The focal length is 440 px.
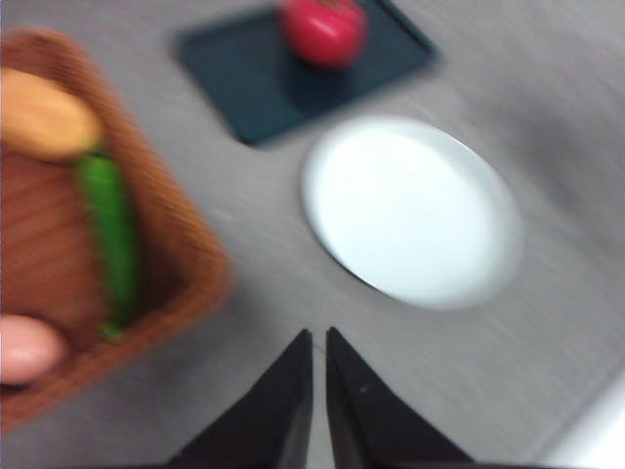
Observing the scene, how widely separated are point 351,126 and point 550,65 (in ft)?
0.917

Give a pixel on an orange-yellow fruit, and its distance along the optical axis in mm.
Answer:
[44,119], 340 mm

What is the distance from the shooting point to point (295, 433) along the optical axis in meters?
0.089

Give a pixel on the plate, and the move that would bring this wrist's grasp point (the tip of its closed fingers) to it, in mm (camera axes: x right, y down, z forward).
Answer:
(410, 210), offset (85, -53, 295)

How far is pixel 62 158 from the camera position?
362 mm

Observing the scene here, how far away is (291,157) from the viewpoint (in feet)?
1.426

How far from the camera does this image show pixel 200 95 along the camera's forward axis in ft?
1.504

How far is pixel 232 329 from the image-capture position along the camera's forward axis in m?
0.349

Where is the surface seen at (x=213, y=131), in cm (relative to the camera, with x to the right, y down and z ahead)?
(-10.5, -10.3, 43.9)

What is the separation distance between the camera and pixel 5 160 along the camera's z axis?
1.255ft

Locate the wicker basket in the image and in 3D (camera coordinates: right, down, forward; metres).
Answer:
(186, 264), at (-0.099, 0.022, 0.328)

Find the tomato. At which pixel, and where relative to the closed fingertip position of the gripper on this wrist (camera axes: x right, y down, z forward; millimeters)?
[324,29], offset (4, -237, 326)

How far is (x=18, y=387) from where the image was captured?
0.292 meters

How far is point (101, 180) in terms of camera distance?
0.348m

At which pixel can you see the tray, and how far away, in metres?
[264, 83], 0.472 metres

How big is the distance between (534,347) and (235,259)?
0.261 m

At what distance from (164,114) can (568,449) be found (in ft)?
1.493

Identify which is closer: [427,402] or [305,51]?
[427,402]

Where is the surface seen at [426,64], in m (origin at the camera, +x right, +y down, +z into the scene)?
(0.123, -0.197, 0.514)

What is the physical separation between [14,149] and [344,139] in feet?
0.926

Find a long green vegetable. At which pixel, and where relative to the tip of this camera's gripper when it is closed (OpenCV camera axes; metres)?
(109,234), offset (-0.160, -0.030, 0.214)

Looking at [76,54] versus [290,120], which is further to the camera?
[290,120]

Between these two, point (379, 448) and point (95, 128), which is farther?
point (95, 128)
